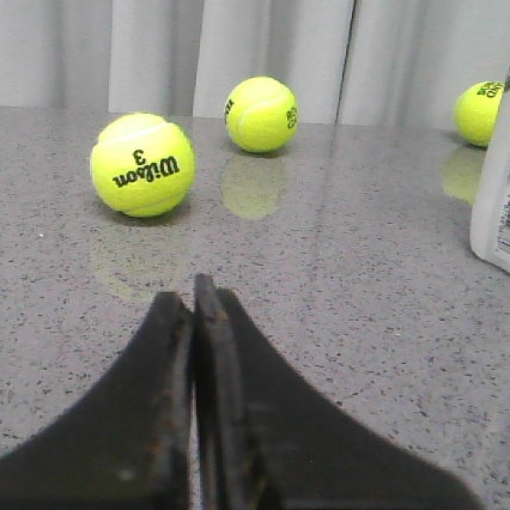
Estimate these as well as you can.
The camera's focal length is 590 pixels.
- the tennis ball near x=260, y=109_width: 6.2 centimeters.
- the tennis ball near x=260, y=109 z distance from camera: 50.5 centimeters.
